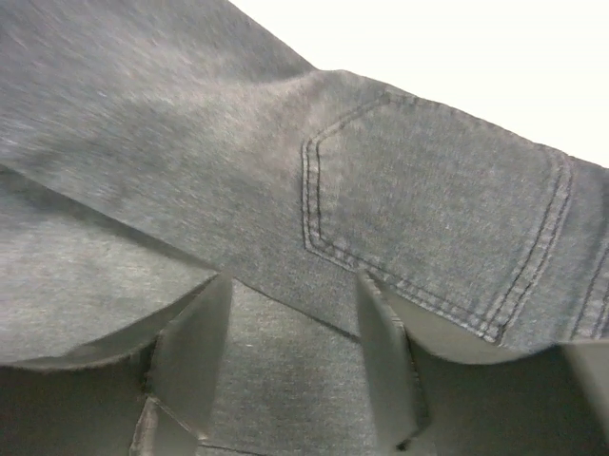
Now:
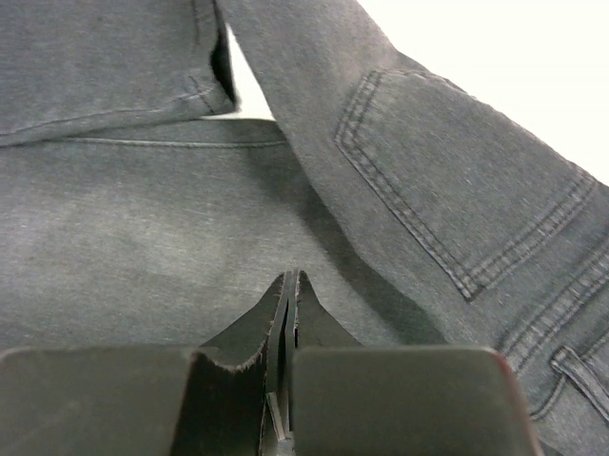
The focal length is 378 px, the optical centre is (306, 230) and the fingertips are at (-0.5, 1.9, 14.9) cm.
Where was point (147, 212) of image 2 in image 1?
[107, 233]
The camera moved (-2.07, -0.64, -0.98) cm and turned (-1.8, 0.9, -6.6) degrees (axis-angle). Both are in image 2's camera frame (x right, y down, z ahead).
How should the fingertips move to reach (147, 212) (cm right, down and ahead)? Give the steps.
Match in image 1: (107, 233)
Lens distortion: small
With the camera's turn undone = (107, 233) rotated by (1.8, -0.9, 6.6) degrees = (101, 198)
Shift in x = 101 - 147 = -46 px
Pixels from centre = 101 - 306 = -205 px
Depth = (focal length * move right - pixels from centre * move ahead) / shift = (378 * (-2.07) - (-205) * (-0.98)) / (-46) = (-782.46 - 200.9) / (-46) = -983.36 / (-46) = 21.4 cm
Right of the camera = (x - centre x) * depth / focal length = (147 - 306) * 21.4 / 378 = -9.0 cm
Down from the camera = (y - centre y) * depth / focal length = (212 - 230) * 21.4 / 378 = -1.0 cm
Offset = (right, down, depth) - fingertips = (-9.0, -1.0, 21.4) - (-0.5, 1.9, 14.9) = (-8.5, -2.9, 6.5) cm
Between the fingers? no
